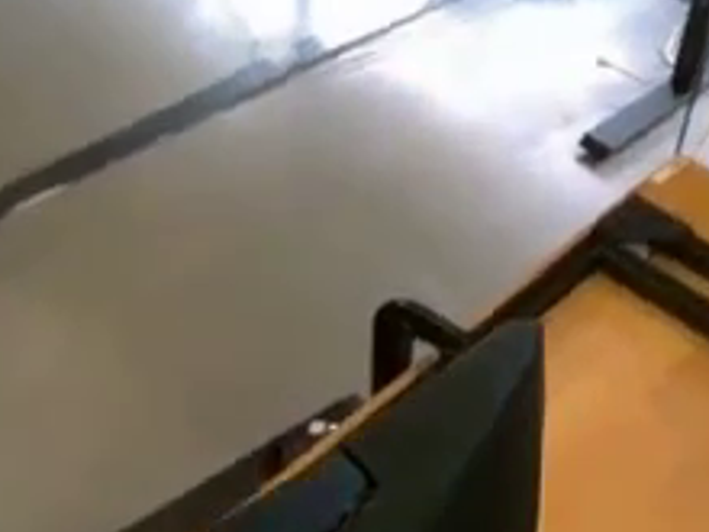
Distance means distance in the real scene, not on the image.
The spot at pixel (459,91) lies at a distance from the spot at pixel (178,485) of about 1.175 metres.
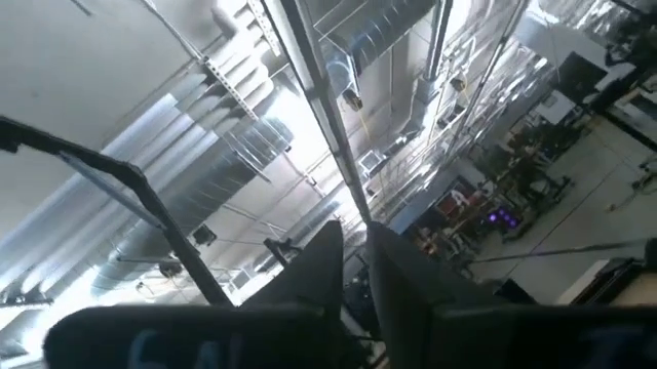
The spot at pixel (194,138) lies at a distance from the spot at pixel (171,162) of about 0.240 metres.
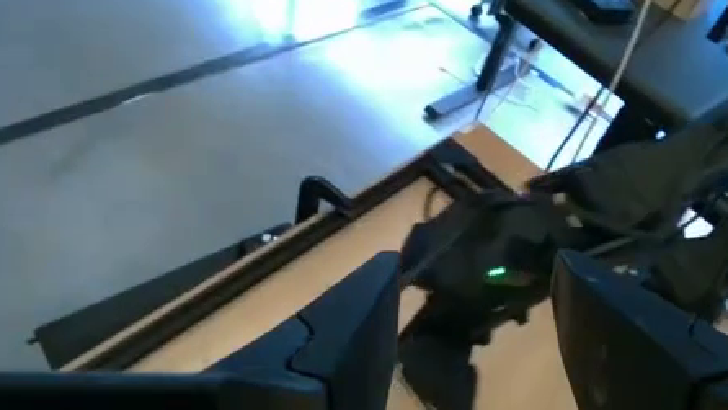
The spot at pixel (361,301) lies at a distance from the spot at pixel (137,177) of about 1.839 metres.
